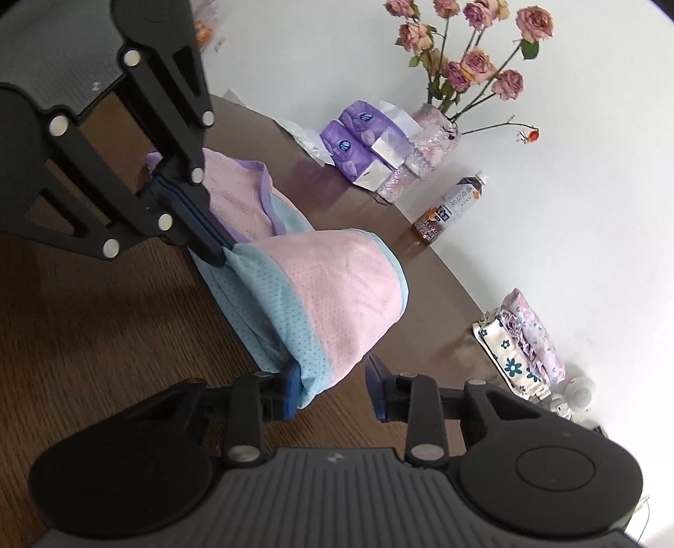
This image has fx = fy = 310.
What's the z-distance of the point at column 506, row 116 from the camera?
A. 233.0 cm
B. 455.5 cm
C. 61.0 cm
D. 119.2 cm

C

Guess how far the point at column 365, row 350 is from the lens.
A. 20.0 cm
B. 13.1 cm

A

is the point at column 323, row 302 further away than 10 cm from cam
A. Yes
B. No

A

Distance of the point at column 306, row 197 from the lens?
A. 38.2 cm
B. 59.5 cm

A

